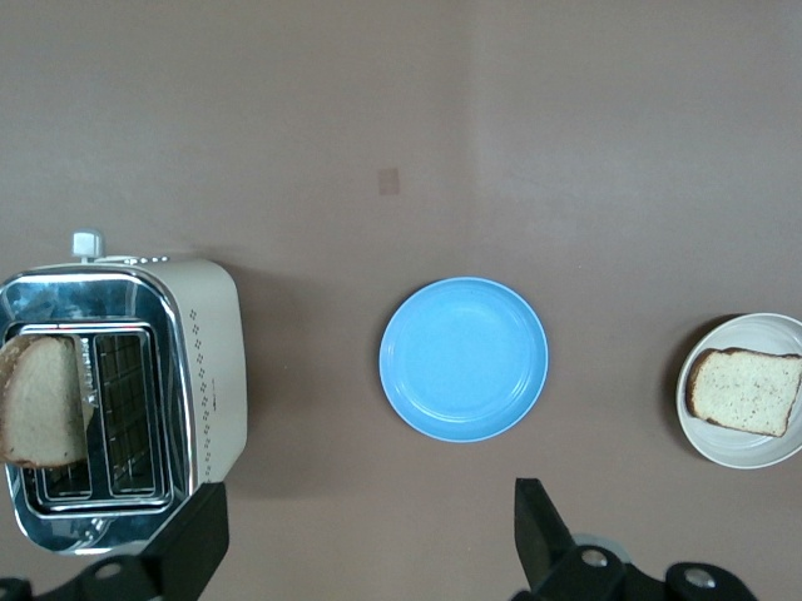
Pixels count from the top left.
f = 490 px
the bread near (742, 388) is the destination; in depth from the camera, the toaster goes farther
In the photo, the bread appears, relative to the blue plate near (464, 356), more to the right.
Pushing the blue plate near (464, 356) to the toaster moves it, in depth from the camera, closer
If the robot picked up the blue plate near (464, 356), it would carry it to the toaster by moving it to the left in the frame.
